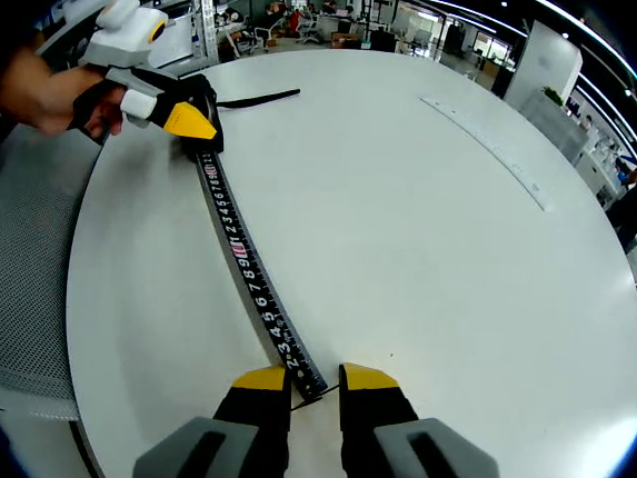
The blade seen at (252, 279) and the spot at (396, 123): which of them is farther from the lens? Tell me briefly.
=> The spot at (396, 123) is further away.
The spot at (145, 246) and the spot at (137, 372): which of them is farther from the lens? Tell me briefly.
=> The spot at (145, 246) is further away.
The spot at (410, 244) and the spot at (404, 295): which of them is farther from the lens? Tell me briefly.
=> The spot at (410, 244) is further away.
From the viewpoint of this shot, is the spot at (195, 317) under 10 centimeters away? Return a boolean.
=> False
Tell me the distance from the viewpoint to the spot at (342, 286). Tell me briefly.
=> The spot at (342, 286) sits about 15.1 centimeters away.
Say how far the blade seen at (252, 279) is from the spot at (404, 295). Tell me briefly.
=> 10.0 centimeters or so.
